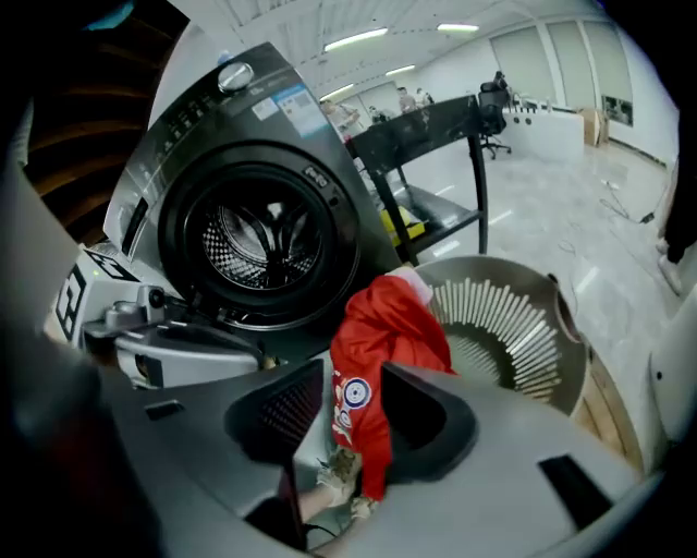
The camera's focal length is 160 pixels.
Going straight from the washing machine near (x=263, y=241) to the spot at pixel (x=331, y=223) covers fifty-five centimetres.
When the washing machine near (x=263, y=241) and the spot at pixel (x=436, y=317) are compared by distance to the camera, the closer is the spot at pixel (x=436, y=317).
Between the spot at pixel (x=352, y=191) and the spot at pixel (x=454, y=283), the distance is thirty centimetres.
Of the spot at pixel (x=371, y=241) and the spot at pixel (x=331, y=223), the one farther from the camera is the spot at pixel (x=371, y=241).
